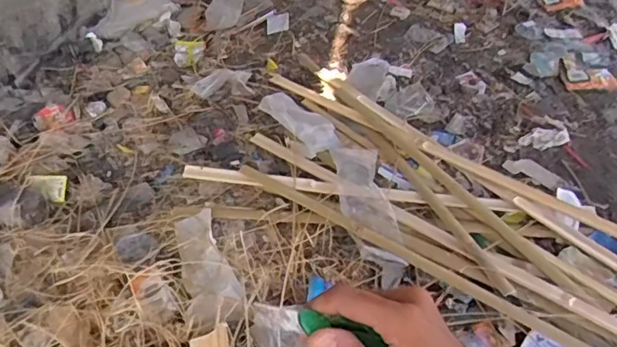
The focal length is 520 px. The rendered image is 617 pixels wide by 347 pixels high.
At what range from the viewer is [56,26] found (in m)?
1.45

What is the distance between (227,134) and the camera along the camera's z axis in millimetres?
1302

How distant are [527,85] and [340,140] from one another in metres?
0.52

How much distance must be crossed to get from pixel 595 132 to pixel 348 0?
0.82 metres

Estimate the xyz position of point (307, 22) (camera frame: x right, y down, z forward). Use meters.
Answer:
(-0.002, -0.462, 1.594)

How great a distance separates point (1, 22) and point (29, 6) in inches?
3.98

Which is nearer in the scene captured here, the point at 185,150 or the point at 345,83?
the point at 185,150

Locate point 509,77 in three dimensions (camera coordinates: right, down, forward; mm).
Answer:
(538, -257, 1406)

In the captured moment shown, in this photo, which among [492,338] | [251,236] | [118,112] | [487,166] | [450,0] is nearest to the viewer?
[492,338]

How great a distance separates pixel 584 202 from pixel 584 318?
287mm

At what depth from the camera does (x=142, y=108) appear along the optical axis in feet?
4.59

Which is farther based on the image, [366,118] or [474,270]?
[366,118]

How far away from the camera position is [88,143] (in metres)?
1.29

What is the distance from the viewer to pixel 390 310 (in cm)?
34.6

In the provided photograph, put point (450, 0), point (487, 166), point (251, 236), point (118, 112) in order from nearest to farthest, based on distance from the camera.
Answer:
point (251, 236) → point (487, 166) → point (118, 112) → point (450, 0)

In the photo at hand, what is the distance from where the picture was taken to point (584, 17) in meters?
1.57

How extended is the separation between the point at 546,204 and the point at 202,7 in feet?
3.94

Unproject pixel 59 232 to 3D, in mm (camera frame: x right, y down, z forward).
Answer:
(-511, 120, 1074)

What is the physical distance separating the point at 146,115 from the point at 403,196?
703mm

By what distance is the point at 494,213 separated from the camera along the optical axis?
1.10 m

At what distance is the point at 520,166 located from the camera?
1.23 meters

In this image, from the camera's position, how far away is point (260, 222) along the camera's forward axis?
111.2 cm
